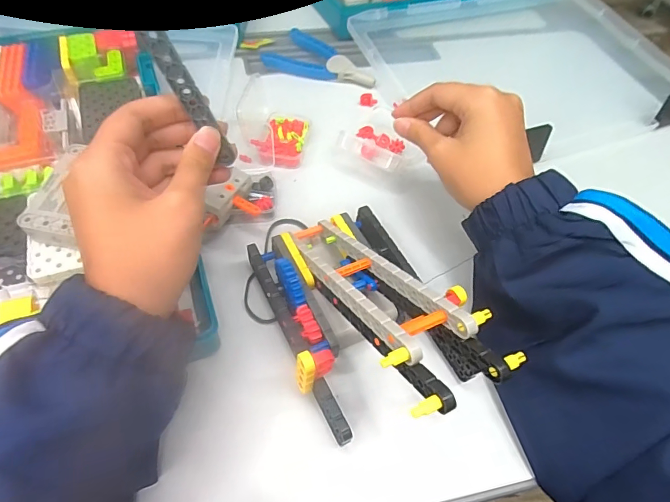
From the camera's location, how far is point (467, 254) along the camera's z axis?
34.5 centimetres

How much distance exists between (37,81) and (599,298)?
1.541 feet

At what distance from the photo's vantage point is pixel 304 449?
0.265m

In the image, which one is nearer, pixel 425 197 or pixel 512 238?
pixel 512 238

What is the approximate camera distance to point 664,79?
0.528m

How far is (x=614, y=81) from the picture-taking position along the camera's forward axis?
20.89 inches

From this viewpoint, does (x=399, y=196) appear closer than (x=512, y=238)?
No

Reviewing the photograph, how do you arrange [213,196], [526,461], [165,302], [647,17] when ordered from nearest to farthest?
1. [165,302]
2. [526,461]
3. [213,196]
4. [647,17]

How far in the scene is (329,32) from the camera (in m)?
0.565

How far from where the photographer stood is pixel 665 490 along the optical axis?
8.71 inches

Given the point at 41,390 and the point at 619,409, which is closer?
the point at 41,390

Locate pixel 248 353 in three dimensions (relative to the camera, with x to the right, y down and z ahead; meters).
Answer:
(-0.062, 0.072, 0.297)

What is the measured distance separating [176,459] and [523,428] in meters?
0.215

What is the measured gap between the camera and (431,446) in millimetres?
276

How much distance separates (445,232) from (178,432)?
255mm

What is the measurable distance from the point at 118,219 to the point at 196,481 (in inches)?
6.36

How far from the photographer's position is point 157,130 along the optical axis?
240 millimetres

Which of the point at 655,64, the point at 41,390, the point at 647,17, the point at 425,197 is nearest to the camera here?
the point at 41,390

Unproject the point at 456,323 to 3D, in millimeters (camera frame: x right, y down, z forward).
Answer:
(61, 36, 216)

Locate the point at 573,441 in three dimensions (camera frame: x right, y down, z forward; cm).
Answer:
(13.3, 10.7, 24.6)

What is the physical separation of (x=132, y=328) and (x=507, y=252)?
22.4 cm

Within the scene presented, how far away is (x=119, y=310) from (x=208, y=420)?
0.110 meters

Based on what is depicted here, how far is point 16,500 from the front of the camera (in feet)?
0.554
